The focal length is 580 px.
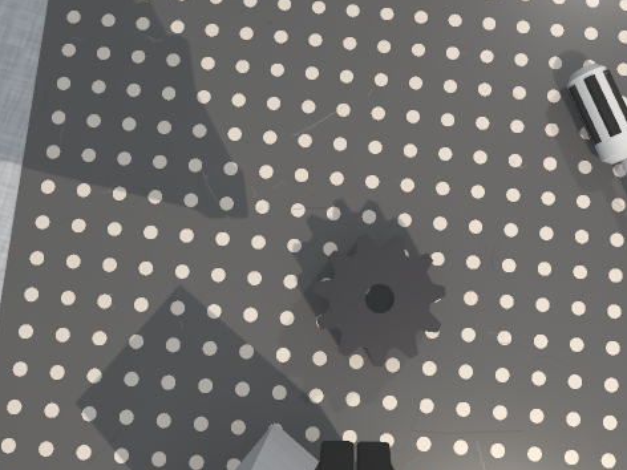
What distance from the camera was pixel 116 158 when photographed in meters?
0.250

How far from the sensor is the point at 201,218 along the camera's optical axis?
9.69 inches

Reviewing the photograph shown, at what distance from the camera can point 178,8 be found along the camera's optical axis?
0.840ft

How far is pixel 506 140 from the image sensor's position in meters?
0.244

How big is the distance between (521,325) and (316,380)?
87 mm

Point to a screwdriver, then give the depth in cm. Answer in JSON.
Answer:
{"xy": [618, 145], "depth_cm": 22.6}

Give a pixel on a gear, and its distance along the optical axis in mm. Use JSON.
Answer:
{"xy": [401, 310], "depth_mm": 217}

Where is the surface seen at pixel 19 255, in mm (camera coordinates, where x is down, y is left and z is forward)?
(8, 120, 248)

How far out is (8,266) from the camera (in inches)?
9.74

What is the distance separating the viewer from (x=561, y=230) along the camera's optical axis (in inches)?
9.44

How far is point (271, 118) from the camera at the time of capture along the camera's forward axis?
24.9 cm

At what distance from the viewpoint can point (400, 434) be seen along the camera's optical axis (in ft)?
0.768

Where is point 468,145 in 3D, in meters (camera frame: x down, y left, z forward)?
(-0.038, -0.066, 0.245)
